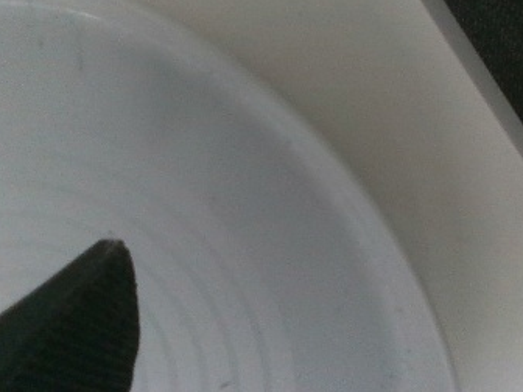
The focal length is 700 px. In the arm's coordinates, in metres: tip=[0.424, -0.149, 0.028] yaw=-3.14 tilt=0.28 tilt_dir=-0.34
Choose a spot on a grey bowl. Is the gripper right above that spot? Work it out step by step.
Grey bowl: at (45, 190)
Spot straight below the gripper: (379, 228)
Offset right in the image ≈ -0.074 m
Offset up in the image ≈ 0.002 m
Image right, in the arm's axes = (cos(yaw), sin(yaw)) = (cos(-3.14), sin(-3.14)) = (-1.000, -0.002)
Image up, in the arm's axes = (-sin(yaw), cos(yaw)) = (0.002, -1.000)
Move = offset right × image right + offset up × image up = -0.074 × (-1.000, -0.002) + 0.002 × (0.002, -1.000) = (0.074, -0.002) m
New position = tip + move = (0.424, -0.149) + (0.074, -0.002) = (0.498, -0.151) m
Distance to move = √(0.074² + (-0.002)²) = 0.074 m
Lined up (within 0.02 m)? 0.074 ≥ 0.02, so no
